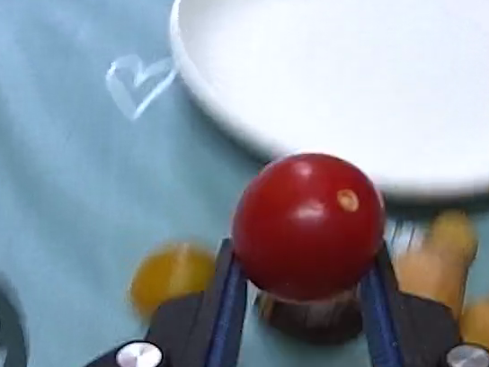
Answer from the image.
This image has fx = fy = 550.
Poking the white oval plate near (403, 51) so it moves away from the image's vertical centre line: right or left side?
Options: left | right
left
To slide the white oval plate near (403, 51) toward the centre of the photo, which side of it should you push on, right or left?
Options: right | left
right
